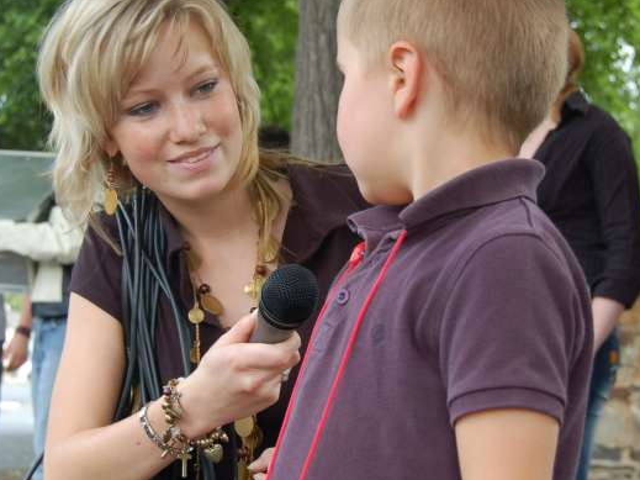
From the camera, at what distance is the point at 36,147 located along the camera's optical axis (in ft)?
49.0

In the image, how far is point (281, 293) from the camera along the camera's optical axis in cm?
174

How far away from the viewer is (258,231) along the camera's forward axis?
8.29ft

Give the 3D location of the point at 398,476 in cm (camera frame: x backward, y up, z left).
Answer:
(-148, -27, -9)

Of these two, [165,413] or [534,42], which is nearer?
[534,42]

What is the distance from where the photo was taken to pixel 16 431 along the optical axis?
16845 mm

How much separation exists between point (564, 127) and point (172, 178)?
87.0 inches

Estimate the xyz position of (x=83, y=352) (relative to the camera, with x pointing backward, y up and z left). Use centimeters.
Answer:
(-226, -20, 42)

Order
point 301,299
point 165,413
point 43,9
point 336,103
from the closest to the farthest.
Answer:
point 301,299, point 165,413, point 336,103, point 43,9

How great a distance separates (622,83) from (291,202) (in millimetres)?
11628

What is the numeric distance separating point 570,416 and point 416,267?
0.27 meters

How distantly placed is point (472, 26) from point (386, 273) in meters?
0.32

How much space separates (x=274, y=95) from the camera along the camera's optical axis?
1358 centimetres

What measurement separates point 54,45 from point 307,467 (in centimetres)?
119

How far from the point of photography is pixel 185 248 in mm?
2416

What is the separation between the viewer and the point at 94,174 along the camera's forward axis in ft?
8.26

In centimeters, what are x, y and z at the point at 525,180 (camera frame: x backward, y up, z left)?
(-155, 7, -25)

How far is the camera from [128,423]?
2.12m

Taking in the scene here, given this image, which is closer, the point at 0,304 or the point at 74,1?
the point at 74,1

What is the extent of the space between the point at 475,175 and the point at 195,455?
3.08 feet

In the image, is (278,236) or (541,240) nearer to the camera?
(541,240)

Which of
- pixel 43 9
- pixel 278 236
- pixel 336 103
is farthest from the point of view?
pixel 43 9

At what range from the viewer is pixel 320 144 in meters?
6.12
